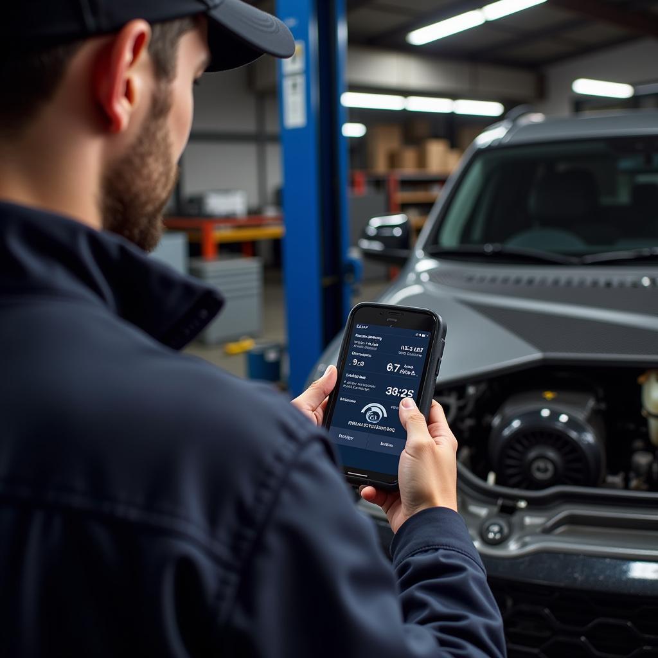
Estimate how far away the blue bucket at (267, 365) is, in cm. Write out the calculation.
Opposite edges: (270, 343), (270, 383)
Physical size ~ 26.4 cm
Size in pixels = 383 - 343 = 40 px
Focal length ~ 710 px
Depth = focal length * physical size / size in pixels = 710 * 26.4 / 40 = 468.6 cm
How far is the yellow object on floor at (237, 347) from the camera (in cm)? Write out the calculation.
Opposite edges: (224, 351), (255, 342)
Physical size ~ 29.2 cm
Size in pixels = sqrt((255 - 224)**2 + (351 - 342)**2) = 32 px
Depth = focal length * physical size / size in pixels = 710 * 29.2 / 32 = 647.9 cm
